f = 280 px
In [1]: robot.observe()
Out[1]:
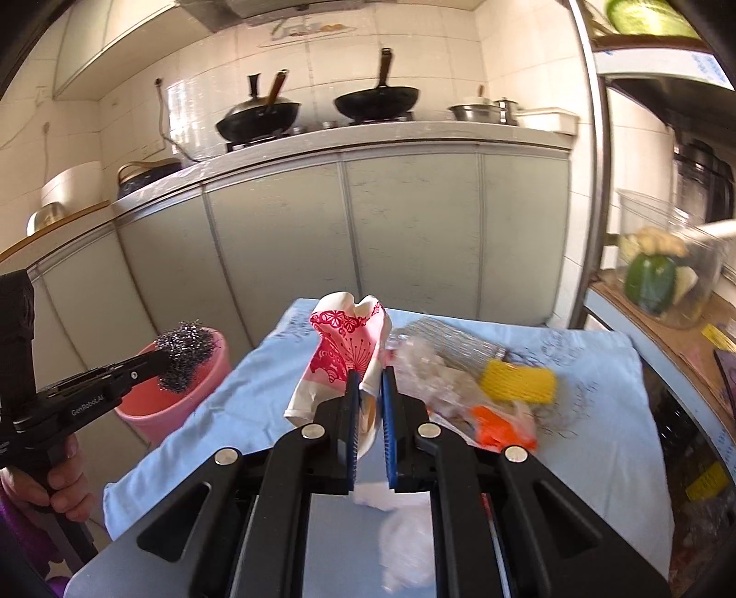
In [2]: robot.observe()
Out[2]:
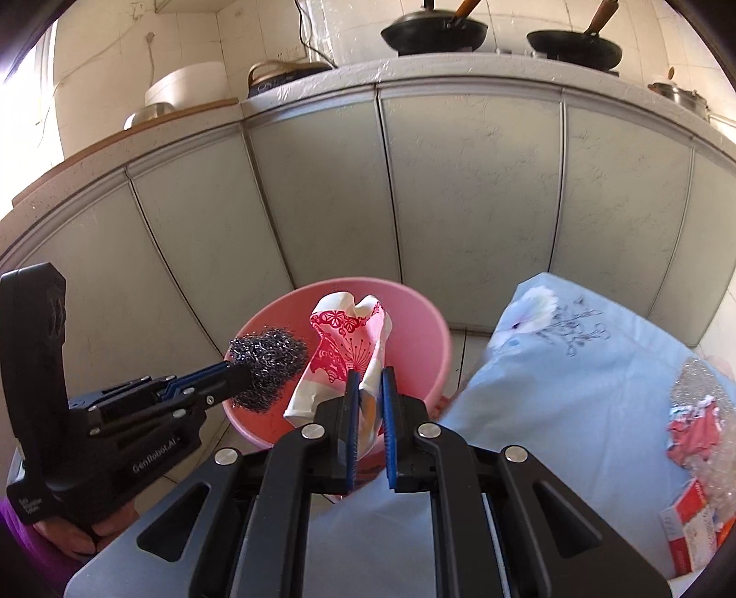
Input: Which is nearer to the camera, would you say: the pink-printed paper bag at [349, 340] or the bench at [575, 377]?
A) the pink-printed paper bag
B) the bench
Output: A) the pink-printed paper bag
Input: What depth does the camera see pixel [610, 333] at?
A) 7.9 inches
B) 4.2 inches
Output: A) 7.9 inches
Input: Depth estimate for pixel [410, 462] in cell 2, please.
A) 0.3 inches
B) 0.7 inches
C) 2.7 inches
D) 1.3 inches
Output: C) 2.7 inches
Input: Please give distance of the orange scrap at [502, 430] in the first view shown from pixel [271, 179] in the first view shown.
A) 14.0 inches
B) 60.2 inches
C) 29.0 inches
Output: C) 29.0 inches
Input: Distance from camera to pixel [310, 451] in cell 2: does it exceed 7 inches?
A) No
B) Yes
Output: A) No
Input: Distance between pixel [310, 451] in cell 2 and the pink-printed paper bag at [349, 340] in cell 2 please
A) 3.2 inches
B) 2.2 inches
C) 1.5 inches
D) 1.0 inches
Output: A) 3.2 inches
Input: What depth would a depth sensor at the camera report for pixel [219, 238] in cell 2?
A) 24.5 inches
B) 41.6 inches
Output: A) 24.5 inches
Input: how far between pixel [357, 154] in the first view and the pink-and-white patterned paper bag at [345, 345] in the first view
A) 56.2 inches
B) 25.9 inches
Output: B) 25.9 inches
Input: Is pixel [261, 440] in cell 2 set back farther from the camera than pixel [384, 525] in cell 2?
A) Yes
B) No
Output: A) Yes
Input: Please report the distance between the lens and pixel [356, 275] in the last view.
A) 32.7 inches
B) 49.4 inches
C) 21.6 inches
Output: A) 32.7 inches
